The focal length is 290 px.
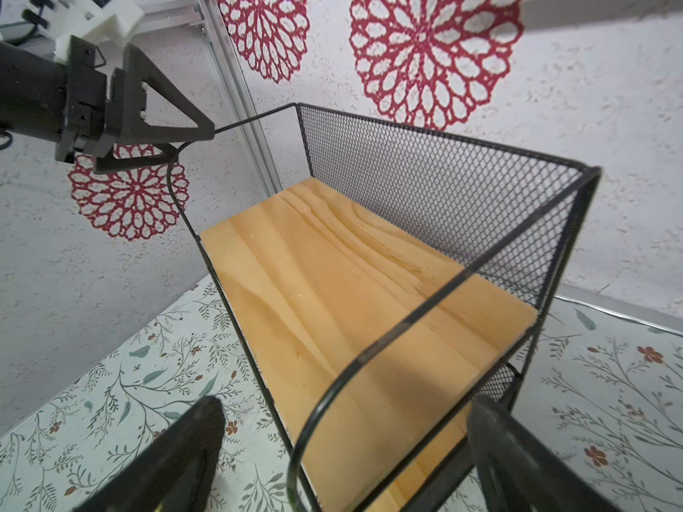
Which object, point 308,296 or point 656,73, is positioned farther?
point 656,73

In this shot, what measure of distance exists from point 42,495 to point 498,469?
1.589 ft

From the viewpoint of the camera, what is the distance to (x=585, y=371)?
29.3 centimetres

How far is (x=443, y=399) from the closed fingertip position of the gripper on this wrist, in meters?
0.074

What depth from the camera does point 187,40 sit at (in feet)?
1.605

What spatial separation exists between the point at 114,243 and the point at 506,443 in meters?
0.605

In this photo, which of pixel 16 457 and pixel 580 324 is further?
pixel 16 457

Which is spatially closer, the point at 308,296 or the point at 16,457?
the point at 308,296

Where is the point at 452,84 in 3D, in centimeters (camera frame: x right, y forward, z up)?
(13.7, 34.7, 19.8)

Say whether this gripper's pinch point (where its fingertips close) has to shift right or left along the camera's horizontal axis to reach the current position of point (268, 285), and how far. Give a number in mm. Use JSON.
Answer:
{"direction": "left", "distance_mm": 61}

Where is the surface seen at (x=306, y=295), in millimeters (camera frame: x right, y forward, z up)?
(-26, 218, -28)

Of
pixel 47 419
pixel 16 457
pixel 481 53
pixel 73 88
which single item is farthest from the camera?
pixel 47 419

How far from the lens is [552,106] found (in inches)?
11.89

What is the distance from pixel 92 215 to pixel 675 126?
2.417 feet

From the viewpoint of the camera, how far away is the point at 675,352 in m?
0.288

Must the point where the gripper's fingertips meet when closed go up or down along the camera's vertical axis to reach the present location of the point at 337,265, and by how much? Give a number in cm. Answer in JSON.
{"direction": "up", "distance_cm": 4.2}

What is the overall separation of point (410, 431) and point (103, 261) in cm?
56.3

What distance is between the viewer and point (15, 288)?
1.365 feet

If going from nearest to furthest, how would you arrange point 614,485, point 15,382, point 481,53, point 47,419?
point 614,485
point 481,53
point 47,419
point 15,382

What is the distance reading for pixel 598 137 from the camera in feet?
0.961

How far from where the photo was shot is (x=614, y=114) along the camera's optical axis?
27.6 centimetres

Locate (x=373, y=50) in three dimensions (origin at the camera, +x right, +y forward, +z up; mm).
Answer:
(43, 379, 257)

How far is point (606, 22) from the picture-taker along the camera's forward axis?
24.5cm

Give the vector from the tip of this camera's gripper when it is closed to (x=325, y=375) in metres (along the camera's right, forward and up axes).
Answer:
(-0.011, 0.073, -0.016)

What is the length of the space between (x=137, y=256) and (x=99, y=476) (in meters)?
0.321

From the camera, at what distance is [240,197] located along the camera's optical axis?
651mm

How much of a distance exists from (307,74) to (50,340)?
1.879 ft
